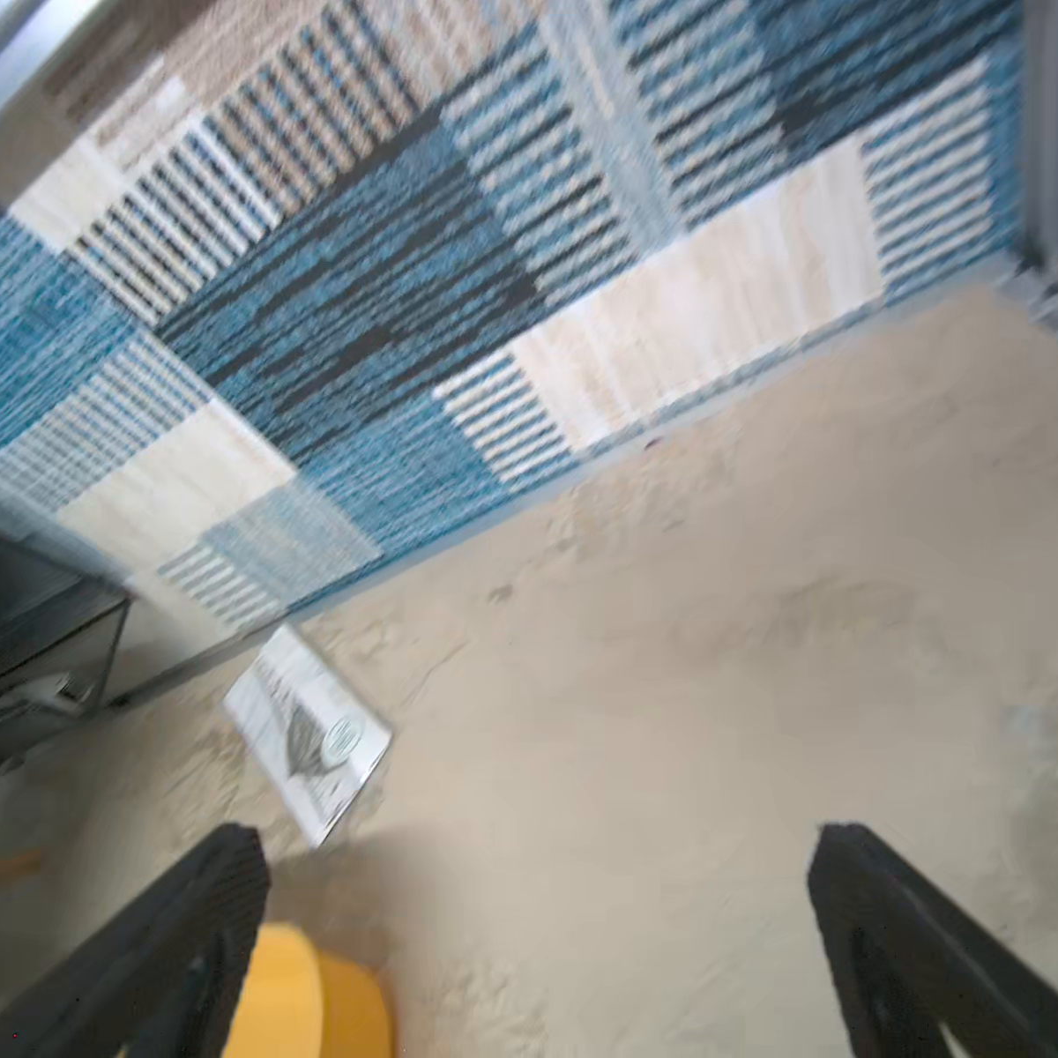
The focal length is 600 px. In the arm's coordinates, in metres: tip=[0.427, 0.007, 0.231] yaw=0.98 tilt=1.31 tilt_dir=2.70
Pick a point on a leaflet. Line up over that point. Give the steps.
Leaflet: at (312, 734)
Going straight down, the gripper lands at: (824, 1053)
Offset right in the picture: about -0.318 m
Offset up in the picture: about 0.194 m
Picture right, in the arm's axes = (cos(yaw), sin(yaw)) = (cos(0.98), sin(0.98)) = (0.557, 0.830)
Picture up, in the arm's axes = (-sin(yaw), cos(yaw)) = (-0.830, 0.557)
Move = offset right * picture right + offset up * picture up = -0.318 * (0.557, 0.830) + 0.194 * (-0.830, 0.557) = (-0.338, -0.156) m
New position = tip + move = (0.427, 0.007) + (-0.338, -0.156) = (0.089, -0.149) m
Length of the move = sqrt((-0.338)^2 + (-0.156)^2) = 0.372 m
Lined up before moving (within 0.02 m)? 0.372 >= 0.02, so no
